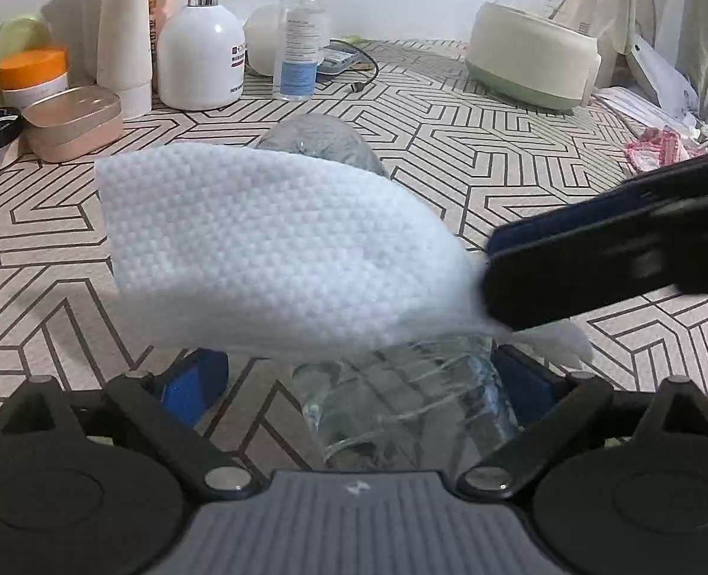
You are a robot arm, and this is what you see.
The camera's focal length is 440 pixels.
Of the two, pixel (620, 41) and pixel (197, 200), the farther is pixel (620, 41).
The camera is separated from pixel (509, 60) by 454 mm.
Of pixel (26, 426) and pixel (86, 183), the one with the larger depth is pixel (86, 183).
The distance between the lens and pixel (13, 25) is 257 mm.
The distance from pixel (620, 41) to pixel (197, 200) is 585 mm.
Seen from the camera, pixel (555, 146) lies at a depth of 398 mm.
